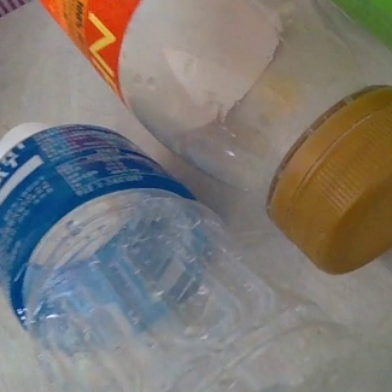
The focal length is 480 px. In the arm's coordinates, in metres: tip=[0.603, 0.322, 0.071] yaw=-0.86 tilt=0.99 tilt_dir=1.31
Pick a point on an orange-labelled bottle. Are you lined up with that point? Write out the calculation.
Orange-labelled bottle: pixel (175, 27)
Spot straight below the gripper: (331, 366)
Error right in the image ≈ -0.004 m
Error up in the image ≈ 0.080 m
Image right, in the arm's axes = (cos(yaw), sin(yaw)) = (cos(-0.86), sin(-0.86)) = (0.652, -0.758)
Image up, in the arm's axes = (-sin(yaw), cos(yaw)) = (0.758, 0.652)
Move = error right · image right + error up · image up = -0.004 · (0.652, -0.758) + 0.080 · (0.758, 0.652) = (0.058, 0.055) m
Goal = tip + move = (0.603, 0.322) + (0.058, 0.055) = (0.661, 0.377) m
Distance to move = √(0.058² + 0.055²) = 0.080 m
Lined up (within 0.02 m)? 0.080 ≥ 0.02, so no
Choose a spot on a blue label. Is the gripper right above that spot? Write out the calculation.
Blue label: pixel (71, 186)
Spot straight below the gripper: (331, 366)
Error right in the image ≈ -0.042 m
Error up in the image ≈ 0.048 m
Image right, in the arm's axes = (cos(yaw), sin(yaw)) = (cos(-0.86), sin(-0.86)) = (0.652, -0.758)
Image up, in the arm's axes = (-sin(yaw), cos(yaw)) = (0.758, 0.652)
Move = error right · image right + error up · image up = -0.042 · (0.652, -0.758) + 0.048 · (0.758, 0.652) = (0.009, 0.063) m
Goal = tip + move = (0.603, 0.322) + (0.009, 0.063) = (0.612, 0.385) m
Distance to move = √(0.009² + 0.063²) = 0.064 m
Lined up (within 0.02 m)? 0.064 ≥ 0.02, so no
